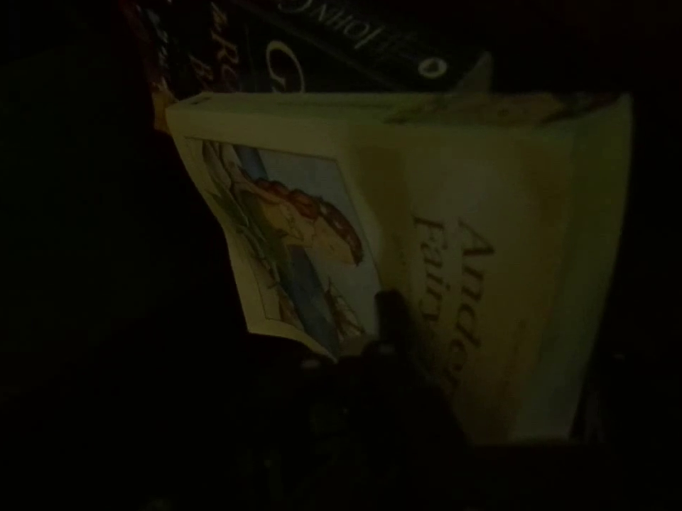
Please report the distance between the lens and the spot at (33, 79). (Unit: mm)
292 millimeters
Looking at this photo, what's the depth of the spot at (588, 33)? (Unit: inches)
5 inches
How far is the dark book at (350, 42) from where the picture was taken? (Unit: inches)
6 inches
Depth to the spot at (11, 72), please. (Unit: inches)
11 inches
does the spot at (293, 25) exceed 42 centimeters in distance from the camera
no
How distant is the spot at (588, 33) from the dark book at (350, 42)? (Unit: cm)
7 centimeters
